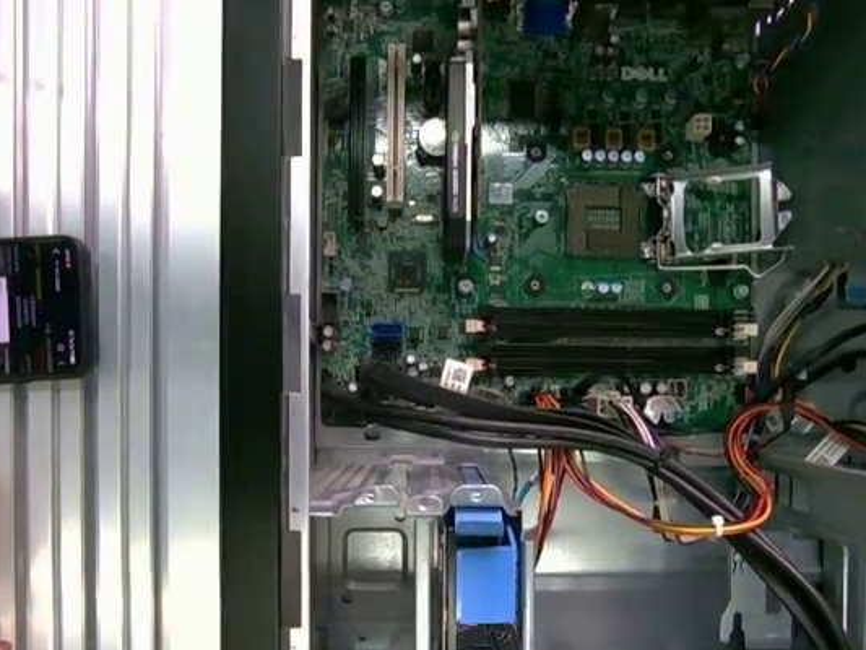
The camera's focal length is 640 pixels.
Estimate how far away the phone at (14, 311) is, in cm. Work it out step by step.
Real size ≈ 8.0 cm
Opposite edges: (14, 238), (14, 382)
Apparent size = 382 − 238 = 144 px
Distance from the camera = focal length × real size ÷ apparent size = 640 × 8.0 ÷ 144 = 35.6 cm
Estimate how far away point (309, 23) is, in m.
0.21
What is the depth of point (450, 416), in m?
0.29
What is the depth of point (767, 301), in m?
0.38
